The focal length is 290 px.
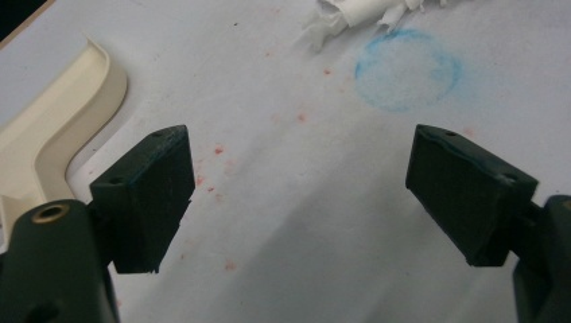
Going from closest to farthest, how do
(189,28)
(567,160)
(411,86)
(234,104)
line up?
(567,160) → (411,86) → (234,104) → (189,28)

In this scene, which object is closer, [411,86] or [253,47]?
[411,86]

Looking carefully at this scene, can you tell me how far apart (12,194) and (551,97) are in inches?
11.45

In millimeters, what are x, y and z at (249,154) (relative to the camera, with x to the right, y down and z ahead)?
(-18, -4, 143)

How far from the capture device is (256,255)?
0.391ft

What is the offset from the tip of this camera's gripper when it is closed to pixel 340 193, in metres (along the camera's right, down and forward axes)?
(0.018, 0.017, 0.012)

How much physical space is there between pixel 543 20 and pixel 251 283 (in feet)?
0.541

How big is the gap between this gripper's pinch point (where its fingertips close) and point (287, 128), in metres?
0.037

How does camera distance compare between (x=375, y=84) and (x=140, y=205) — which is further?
(x=375, y=84)

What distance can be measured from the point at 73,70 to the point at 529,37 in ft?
0.967

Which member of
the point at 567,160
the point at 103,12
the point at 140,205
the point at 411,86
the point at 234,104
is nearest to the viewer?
the point at 140,205

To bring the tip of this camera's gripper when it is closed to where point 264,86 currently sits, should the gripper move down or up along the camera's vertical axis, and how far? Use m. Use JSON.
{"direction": "up", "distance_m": 0.036}

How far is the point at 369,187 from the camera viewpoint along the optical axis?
0.117 metres

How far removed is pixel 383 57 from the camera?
0.469 feet

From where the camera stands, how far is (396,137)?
0.122 m

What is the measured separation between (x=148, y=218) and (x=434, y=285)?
90mm

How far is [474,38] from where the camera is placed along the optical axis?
0.431ft

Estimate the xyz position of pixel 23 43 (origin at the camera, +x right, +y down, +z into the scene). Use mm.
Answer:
(-271, -122, 300)

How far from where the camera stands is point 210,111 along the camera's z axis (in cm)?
16.5

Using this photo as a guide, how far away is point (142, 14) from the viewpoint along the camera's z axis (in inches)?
9.63

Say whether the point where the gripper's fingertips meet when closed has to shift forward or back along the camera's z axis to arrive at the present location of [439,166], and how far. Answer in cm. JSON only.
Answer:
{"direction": "back", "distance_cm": 3.7}

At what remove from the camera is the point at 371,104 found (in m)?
0.134

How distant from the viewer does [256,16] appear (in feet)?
0.626

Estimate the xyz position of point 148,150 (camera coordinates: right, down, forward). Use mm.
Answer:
(-36, -3, 78)

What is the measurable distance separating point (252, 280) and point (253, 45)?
0.442ft

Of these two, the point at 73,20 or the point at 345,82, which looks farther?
the point at 73,20

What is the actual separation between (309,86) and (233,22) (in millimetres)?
86
